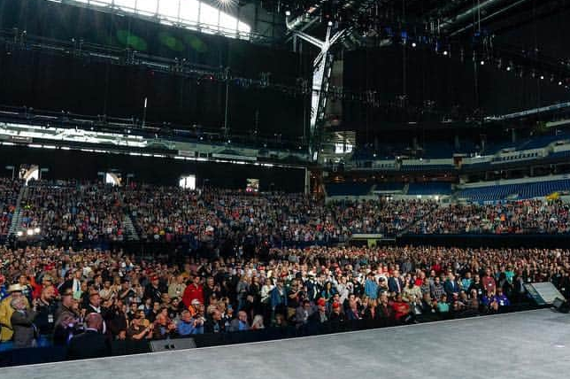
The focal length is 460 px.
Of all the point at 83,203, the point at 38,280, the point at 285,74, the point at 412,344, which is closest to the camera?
the point at 412,344

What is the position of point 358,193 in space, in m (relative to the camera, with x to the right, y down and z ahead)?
(7.18, 0.31, 44.54)

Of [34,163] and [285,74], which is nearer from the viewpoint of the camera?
[34,163]

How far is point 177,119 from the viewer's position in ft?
126

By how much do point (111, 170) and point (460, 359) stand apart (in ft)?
114

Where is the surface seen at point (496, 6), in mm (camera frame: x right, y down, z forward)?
(13459, -11641, 27843)

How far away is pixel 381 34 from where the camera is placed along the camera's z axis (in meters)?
18.3

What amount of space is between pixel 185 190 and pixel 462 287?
2468 cm

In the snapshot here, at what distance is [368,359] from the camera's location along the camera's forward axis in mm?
5389

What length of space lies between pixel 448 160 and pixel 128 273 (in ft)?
122

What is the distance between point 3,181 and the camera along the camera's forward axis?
28684 mm

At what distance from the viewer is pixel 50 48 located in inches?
1137

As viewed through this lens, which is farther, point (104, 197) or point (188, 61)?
point (188, 61)

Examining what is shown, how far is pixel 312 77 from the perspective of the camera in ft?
134

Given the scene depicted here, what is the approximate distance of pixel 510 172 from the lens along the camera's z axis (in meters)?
41.8

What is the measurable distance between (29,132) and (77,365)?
104ft

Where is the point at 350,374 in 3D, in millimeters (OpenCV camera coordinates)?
(678, 1852, 4770)

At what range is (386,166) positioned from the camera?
144 ft

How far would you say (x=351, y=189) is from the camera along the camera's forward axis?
148ft

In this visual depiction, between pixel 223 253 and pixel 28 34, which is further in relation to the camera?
pixel 28 34

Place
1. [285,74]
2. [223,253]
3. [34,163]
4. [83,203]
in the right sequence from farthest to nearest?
[285,74], [34,163], [83,203], [223,253]

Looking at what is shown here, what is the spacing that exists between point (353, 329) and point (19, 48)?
3179 cm

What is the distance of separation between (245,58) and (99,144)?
14.1 meters
